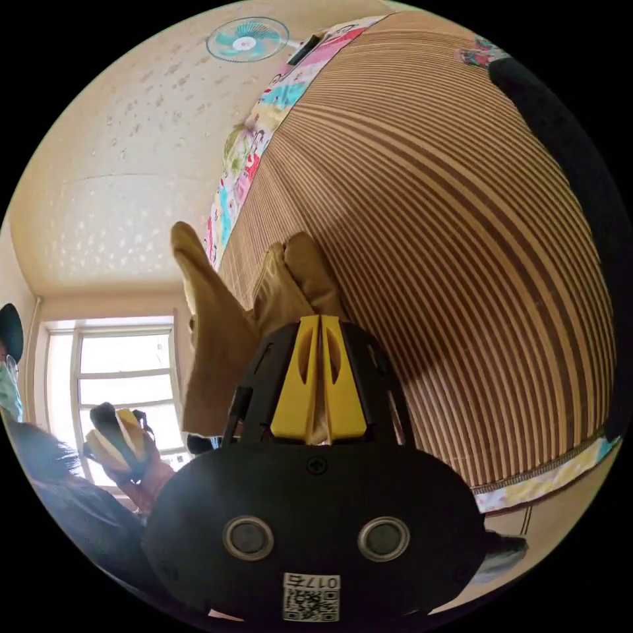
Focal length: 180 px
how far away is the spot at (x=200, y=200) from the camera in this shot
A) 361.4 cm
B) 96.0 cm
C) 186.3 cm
B) 96.0 cm
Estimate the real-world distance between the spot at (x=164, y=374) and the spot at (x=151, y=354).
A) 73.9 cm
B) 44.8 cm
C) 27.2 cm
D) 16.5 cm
C) 27.2 cm
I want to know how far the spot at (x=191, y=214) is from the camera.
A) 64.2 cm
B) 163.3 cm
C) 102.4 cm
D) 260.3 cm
C) 102.4 cm
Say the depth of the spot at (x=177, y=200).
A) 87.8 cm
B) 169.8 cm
A) 87.8 cm
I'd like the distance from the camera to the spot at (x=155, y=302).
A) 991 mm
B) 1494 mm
B) 1494 mm
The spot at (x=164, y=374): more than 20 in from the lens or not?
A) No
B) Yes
B) Yes
